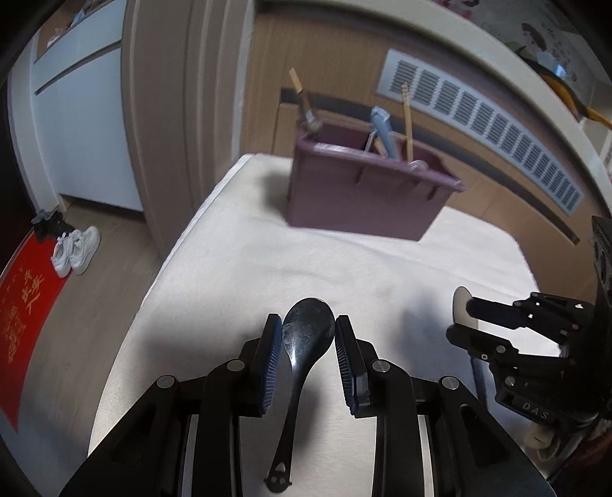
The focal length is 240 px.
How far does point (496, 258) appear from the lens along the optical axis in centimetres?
32.1

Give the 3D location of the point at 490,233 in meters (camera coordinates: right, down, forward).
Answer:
(0.376, -0.052, 0.375)

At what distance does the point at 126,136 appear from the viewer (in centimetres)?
24.5

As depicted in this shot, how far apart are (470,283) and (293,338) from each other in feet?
0.892

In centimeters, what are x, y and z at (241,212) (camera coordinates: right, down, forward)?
(-7.6, -5.2, 25.9)

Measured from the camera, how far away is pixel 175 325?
6.27 inches

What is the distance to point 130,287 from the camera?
2.241 feet

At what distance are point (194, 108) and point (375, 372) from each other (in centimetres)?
30.9

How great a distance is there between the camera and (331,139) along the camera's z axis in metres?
0.252

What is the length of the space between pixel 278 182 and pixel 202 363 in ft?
0.820

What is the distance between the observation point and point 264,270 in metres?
0.217

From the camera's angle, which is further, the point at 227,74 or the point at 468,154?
the point at 468,154

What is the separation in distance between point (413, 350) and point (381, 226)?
0.483 feet

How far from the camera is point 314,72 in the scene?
271 mm

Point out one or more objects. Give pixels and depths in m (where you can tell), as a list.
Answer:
- purple caddy (363, 195): 0.231 m
- dark metal spoon (302, 356): 0.115 m
- white cushion (237, 268): 0.211 m
- red mat (23, 317)

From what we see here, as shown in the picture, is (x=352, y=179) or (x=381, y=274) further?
(x=381, y=274)

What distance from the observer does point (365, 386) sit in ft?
0.227

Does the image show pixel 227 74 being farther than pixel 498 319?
Yes
